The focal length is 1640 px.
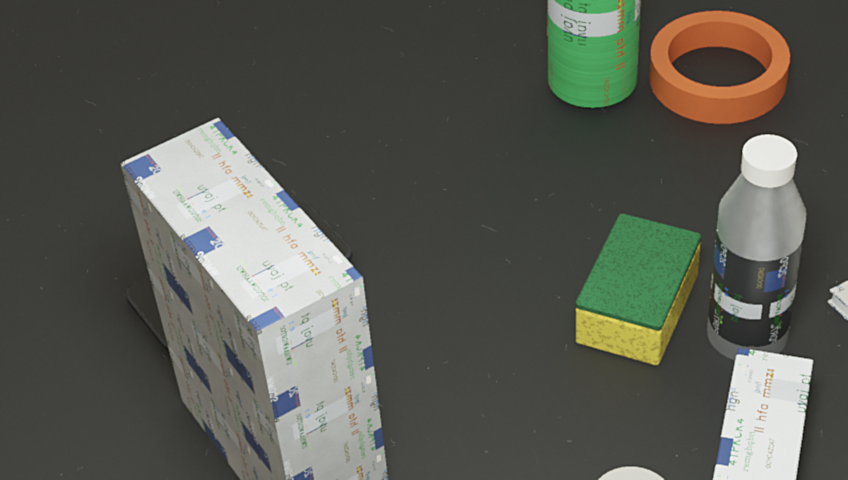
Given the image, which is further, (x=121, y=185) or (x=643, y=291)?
(x=121, y=185)

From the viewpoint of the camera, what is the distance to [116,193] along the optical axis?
117.4 cm

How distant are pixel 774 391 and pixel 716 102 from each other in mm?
281

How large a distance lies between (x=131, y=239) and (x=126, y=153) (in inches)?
3.56

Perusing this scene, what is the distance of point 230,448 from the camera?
974 millimetres

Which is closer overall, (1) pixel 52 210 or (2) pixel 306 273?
(2) pixel 306 273

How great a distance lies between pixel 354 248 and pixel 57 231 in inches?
8.35

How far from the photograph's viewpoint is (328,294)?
2.665ft

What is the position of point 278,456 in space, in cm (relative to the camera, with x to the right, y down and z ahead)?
(-7.8, 11.6, 87.7)

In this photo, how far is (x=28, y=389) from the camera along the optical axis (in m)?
1.050

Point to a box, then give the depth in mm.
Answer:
(257, 313), 805 mm

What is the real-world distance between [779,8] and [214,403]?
58.1 cm

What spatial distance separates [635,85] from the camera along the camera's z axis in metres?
1.214

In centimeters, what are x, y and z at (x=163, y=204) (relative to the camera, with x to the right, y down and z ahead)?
(-13.7, -1.9, 86.3)

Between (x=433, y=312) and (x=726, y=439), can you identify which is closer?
(x=726, y=439)

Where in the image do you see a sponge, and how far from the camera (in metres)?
(637, 288), 1.027 metres

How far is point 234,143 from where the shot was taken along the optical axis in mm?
894

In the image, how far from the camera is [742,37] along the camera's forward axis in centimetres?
123.4

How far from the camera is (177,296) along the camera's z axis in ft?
2.999
